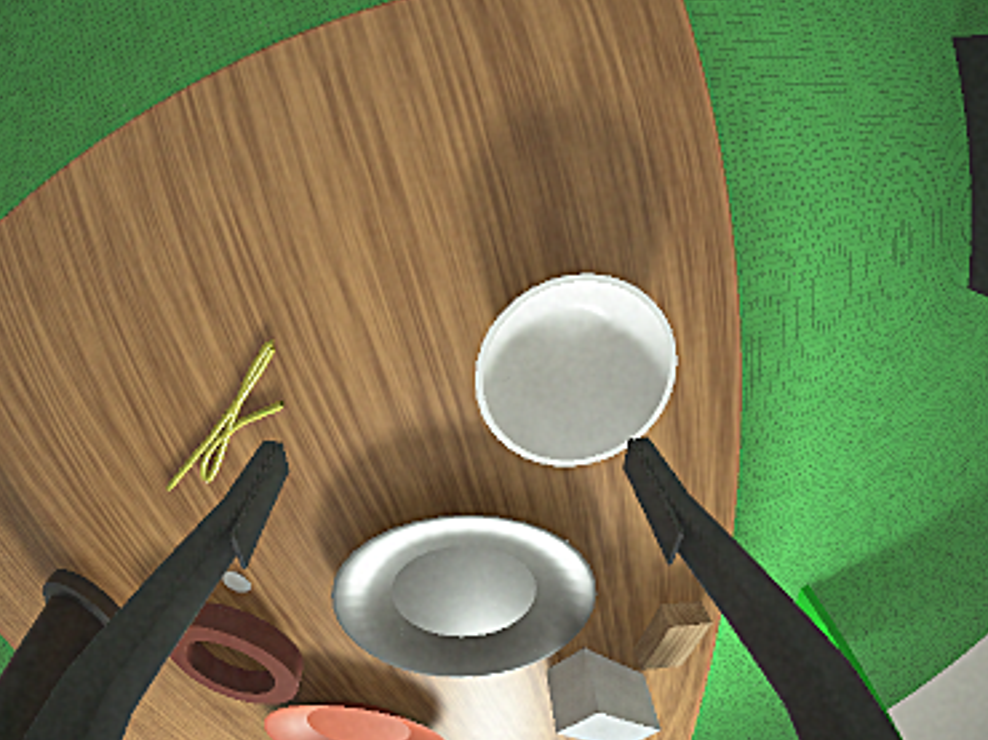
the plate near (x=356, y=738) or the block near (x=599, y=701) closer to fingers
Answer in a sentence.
The fingertips lie closer to one of the plate near (x=356, y=738) and the block near (x=599, y=701): the block.

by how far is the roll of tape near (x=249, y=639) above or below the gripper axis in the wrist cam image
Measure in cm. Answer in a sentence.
The up/down offset of the roll of tape near (x=249, y=639) from the tool axis, in the gripper's frame, is 20.5 centimeters down.

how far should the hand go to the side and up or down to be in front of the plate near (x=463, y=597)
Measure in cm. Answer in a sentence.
To center the plate near (x=463, y=597) on the tool axis, the gripper moves 0.4 centimeters to the right and 16.6 centimeters down.

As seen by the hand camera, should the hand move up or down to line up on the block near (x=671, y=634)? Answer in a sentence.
Going by the hand-eye camera, the hand must shift toward the block near (x=671, y=634) down.

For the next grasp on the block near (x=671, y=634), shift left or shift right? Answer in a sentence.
To bring the tool in line with the block near (x=671, y=634), nudge it right.

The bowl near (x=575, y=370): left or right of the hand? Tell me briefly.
Measured against the claw, the bowl near (x=575, y=370) lies right.

